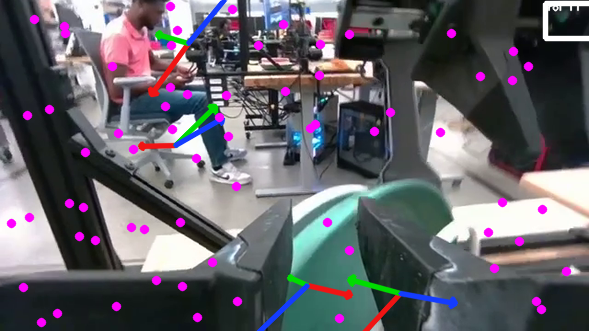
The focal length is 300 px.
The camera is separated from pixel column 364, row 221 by 95 mm.
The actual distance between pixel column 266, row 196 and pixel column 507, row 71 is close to 2083 mm.
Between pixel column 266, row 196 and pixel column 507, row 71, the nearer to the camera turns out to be pixel column 507, row 71.
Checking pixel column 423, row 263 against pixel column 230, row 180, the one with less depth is pixel column 423, row 263.
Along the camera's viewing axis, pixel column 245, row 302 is 50 mm out.
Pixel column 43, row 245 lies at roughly 1714 mm from the camera.
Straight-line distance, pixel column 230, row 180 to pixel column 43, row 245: 1203 mm.
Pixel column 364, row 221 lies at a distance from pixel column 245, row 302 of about 55 mm.
